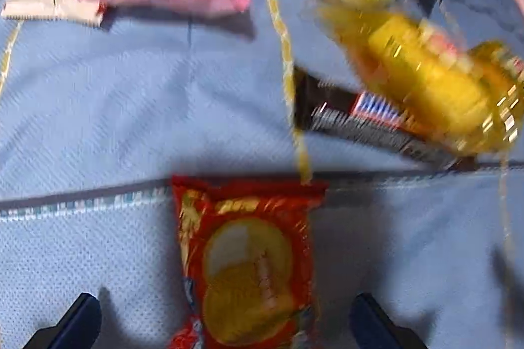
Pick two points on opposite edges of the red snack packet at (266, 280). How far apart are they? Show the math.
Physical span ≈ 5.4 cm
Edge pixels: (184, 279), (311, 282)
Span in the image = √((311 - 184)² + (282 - 279)²) = 127 px
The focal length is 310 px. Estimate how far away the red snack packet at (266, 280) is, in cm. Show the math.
Depth = focal length · physical span / span in the image = 310 · 5.4 / 127 = 13.2 cm
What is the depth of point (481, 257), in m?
0.157
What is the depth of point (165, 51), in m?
0.153
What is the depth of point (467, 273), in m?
0.154
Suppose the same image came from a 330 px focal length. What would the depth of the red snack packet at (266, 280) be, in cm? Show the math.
Depth = focal length · physical span / span in the image = 330 · 5.4 / 127 = 14.0 cm
